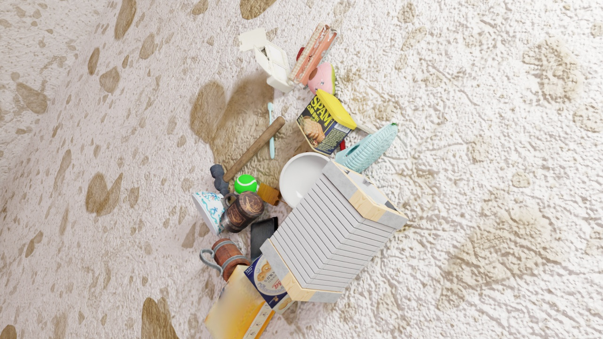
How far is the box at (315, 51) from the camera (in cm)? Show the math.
Edge pixels: (329, 26), (293, 83)
Real span across the line of sight ~ 18.9 cm
Apparent span = sqrt((329 - 293)**2 + (83 - 26)**2) = 67 px
Focal length ~ 430 px
Distance = focal length * real span / apparent span = 430 * 18.9 / 67 = 121.3 cm
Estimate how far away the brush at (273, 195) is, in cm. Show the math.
Edge pixels: (257, 190), (286, 203)
Real span across the line of sight ~ 8.6 cm
Apparent span = sqrt((286 - 257)**2 + (203 - 190)**2) = 32 px
Distance = focal length * real span / apparent span = 430 * 8.6 / 32 = 115.6 cm
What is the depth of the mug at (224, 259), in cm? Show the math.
Edge pixels: (201, 249), (227, 280)
Real span across the line of sight ~ 11.1 cm
Apparent span = sqrt((227 - 201)**2 + (280 - 249)**2) = 40 px
Distance = focal length * real span / apparent span = 430 * 11.1 / 40 = 119.3 cm
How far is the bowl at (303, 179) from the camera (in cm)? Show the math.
Edge pixels: (322, 154), (285, 202)
Real span across the line of sight ~ 15.0 cm
Apparent span = sqrt((322 - 285)**2 + (202 - 154)**2) = 61 px
Distance = focal length * real span / apparent span = 430 * 15.0 / 61 = 105.7 cm
